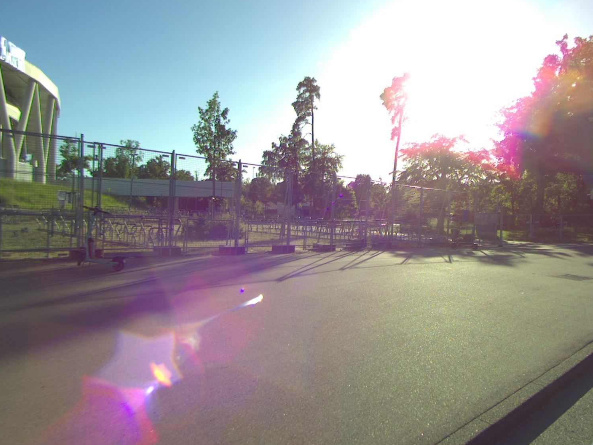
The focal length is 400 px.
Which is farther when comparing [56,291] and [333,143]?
[333,143]

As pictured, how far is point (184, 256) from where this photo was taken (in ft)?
34.5

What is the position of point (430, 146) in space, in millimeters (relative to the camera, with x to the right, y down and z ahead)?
(14567, -7945, 42232)

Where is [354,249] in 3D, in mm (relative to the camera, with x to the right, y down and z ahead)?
(2167, 973, 14745)

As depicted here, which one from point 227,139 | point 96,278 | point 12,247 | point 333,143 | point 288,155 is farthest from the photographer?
point 288,155

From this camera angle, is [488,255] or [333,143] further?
[333,143]

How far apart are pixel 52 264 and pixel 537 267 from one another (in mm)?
11998

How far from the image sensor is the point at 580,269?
35.4ft

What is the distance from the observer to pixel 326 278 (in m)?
7.65

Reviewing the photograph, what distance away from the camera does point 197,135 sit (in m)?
17.7

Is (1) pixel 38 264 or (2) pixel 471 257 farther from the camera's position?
(2) pixel 471 257

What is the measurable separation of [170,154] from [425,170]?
36.0 meters

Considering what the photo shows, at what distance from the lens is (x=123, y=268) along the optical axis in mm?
8127

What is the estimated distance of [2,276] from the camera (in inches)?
272

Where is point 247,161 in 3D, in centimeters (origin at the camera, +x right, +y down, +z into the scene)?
(-150, -178, 1212)

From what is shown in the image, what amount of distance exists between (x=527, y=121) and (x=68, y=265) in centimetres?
4117

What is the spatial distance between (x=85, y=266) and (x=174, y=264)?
1.73 meters

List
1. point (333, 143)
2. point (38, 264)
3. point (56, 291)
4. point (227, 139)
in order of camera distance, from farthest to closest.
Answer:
point (333, 143), point (227, 139), point (38, 264), point (56, 291)

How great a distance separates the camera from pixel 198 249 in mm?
12379

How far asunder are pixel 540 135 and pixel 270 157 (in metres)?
47.8

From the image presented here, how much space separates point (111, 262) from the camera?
806cm

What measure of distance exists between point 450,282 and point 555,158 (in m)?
31.4

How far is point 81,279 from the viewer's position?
6.87m
